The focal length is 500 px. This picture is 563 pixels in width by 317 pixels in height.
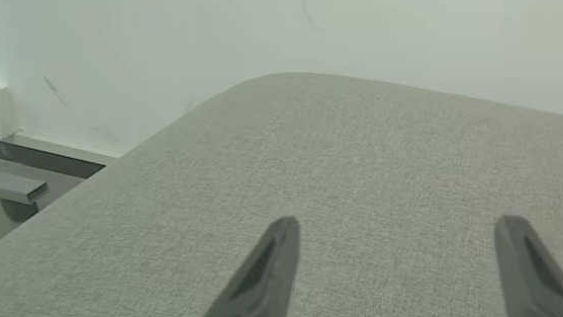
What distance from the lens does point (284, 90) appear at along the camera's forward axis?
516 mm

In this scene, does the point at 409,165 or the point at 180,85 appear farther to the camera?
the point at 180,85

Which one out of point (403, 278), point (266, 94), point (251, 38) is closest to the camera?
point (403, 278)

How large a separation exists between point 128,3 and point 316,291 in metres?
0.67

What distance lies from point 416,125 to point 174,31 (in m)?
0.49

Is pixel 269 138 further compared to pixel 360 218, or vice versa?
pixel 269 138

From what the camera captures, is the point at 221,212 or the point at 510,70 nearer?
the point at 221,212

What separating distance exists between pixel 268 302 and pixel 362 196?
238 mm

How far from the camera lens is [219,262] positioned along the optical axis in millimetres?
278

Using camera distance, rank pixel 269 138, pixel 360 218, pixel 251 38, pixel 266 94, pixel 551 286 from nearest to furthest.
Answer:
pixel 551 286, pixel 360 218, pixel 269 138, pixel 266 94, pixel 251 38

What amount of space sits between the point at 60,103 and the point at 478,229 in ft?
2.72

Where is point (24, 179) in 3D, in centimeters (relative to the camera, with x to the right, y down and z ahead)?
(-40.8, 3.8, 89.1)

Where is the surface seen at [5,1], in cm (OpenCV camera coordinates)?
(-42.4, -24.2, 89.5)

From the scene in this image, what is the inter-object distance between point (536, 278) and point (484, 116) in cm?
38.4

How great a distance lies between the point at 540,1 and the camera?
0.57 metres

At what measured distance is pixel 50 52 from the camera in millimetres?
901

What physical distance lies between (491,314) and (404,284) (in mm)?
48

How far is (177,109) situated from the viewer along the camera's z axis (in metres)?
0.84

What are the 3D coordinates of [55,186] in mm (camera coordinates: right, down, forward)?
(-390, 54, 956)

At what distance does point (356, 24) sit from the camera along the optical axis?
2.216 ft

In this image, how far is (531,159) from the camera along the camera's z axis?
35.2 cm

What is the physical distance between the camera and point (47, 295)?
10.81 inches

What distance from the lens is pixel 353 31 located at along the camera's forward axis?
2.231 feet
